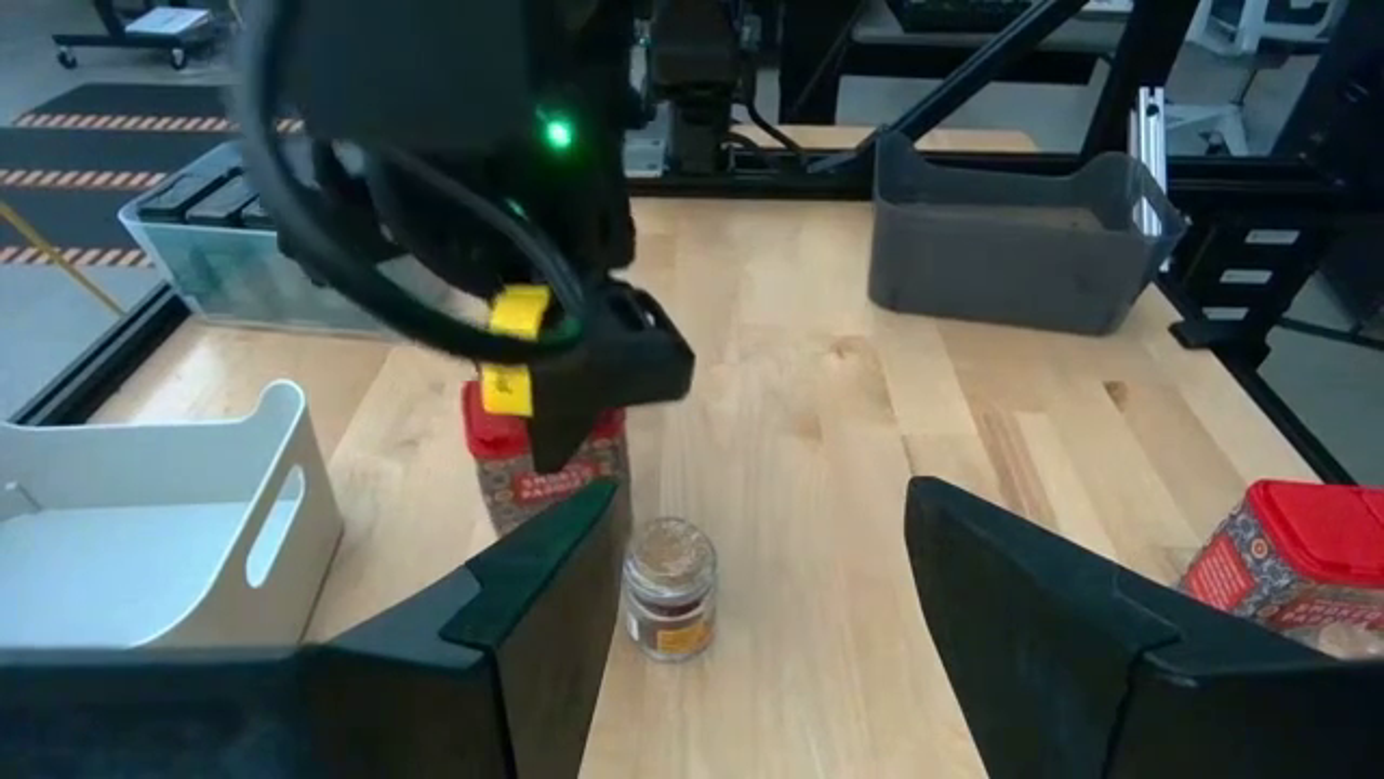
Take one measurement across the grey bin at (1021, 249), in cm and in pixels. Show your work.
Real size ≈ 18.8 cm
Edge pixels: (874, 224), (1170, 250)
Apparent size = √((1170 - 874)² + (250 - 224)²) = 297 px
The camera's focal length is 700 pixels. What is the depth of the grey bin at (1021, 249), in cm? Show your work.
Depth = focal length × real size / apparent size = 700 × 18.8 / 297 = 44.3 cm
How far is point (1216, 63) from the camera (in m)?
2.685
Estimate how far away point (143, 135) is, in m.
2.798
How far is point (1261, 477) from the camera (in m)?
0.389
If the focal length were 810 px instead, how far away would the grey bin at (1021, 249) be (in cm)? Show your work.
Depth = focal length × real size / apparent size = 810 × 18.8 / 297 = 51.3 cm
